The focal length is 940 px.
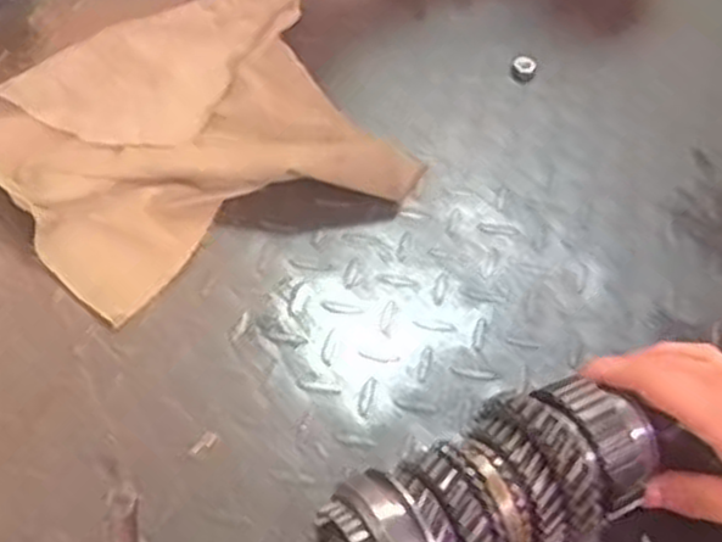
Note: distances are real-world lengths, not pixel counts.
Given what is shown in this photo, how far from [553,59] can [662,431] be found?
13.45 inches

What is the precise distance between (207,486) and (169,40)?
35.2cm

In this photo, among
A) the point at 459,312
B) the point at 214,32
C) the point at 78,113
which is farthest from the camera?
the point at 214,32

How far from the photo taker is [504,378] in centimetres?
54.8

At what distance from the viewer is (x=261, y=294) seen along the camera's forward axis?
1.894 ft

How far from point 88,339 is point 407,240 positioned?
8.08 inches

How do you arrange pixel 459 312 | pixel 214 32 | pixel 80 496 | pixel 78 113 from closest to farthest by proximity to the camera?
pixel 80 496 → pixel 459 312 → pixel 78 113 → pixel 214 32

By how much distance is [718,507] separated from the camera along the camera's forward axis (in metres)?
0.461

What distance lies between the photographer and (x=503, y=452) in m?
0.446

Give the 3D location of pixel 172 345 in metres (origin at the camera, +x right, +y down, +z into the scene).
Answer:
(-0.110, 0.042, 0.553)

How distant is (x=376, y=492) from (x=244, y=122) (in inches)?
12.57

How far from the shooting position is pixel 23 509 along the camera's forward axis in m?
0.485

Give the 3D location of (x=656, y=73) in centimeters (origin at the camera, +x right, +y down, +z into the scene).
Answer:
(23.5, -15.7, 74.1)

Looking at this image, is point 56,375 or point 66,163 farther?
point 66,163

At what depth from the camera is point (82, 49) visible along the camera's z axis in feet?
2.222

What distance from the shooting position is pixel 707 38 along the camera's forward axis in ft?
2.493

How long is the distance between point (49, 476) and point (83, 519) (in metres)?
0.031

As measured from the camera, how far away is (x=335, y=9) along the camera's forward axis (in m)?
0.751

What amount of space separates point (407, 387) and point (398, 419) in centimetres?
2.1

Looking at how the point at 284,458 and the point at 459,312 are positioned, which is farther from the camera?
the point at 459,312

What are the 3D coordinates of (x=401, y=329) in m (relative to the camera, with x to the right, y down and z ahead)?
(0.024, 0.034, 0.565)

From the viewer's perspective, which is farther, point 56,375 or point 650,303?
point 650,303

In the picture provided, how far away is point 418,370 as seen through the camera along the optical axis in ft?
1.803
